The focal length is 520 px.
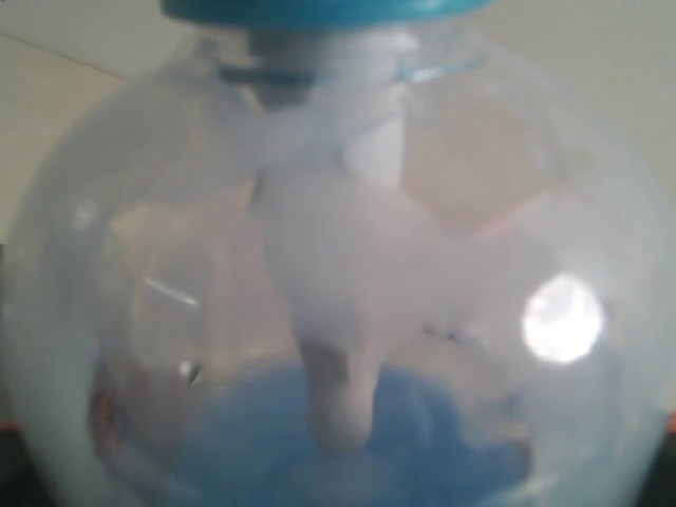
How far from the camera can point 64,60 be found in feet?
1.709

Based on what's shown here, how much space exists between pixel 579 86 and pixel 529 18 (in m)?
0.060

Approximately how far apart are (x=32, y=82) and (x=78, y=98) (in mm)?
48

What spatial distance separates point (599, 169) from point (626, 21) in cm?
24.9

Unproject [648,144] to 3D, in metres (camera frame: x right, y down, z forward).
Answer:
(0.223, -0.064, 0.376)

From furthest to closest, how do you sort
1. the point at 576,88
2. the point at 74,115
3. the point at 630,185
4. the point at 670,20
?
the point at 630,185 > the point at 74,115 > the point at 576,88 > the point at 670,20

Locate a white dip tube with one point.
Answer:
[338, 348]

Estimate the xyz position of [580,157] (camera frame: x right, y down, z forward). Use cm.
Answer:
(26.1, -8.1, 56.1)

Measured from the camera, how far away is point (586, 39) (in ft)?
1.166

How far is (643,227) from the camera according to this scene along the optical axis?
0.554m

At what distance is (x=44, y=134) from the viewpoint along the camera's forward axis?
0.424 meters

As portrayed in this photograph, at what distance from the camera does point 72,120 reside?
45.1 centimetres

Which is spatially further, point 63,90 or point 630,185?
point 630,185

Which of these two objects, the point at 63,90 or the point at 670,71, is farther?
the point at 63,90

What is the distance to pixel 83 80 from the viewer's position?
1.708 feet

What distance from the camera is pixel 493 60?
0.581 m

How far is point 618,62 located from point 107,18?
42.4 centimetres

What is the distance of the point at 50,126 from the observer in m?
0.437
